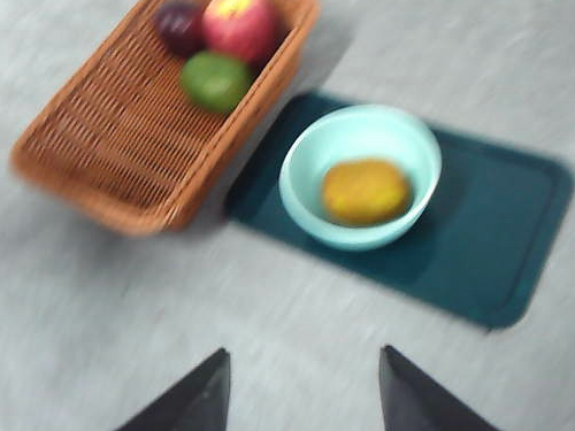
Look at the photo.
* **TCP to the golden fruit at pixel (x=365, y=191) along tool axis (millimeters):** 281
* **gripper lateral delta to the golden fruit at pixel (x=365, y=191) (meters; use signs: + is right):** 0.048
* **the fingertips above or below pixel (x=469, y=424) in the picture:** above
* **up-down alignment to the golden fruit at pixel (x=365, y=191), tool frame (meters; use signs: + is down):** 0.037
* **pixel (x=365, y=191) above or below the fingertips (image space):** above
